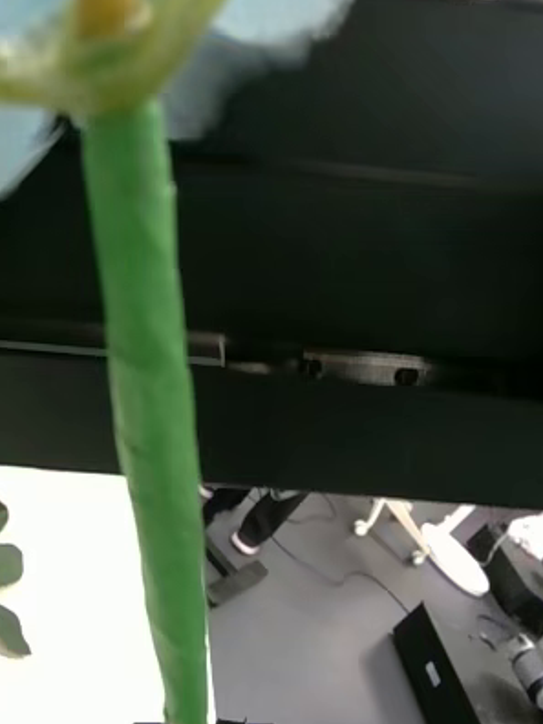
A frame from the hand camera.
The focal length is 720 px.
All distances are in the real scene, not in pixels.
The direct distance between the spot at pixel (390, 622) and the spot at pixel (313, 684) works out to 2.5 ft.
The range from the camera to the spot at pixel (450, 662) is 7.8 ft.
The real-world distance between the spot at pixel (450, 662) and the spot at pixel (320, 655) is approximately 1.5 ft.
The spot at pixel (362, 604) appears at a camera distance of 8.9 ft.
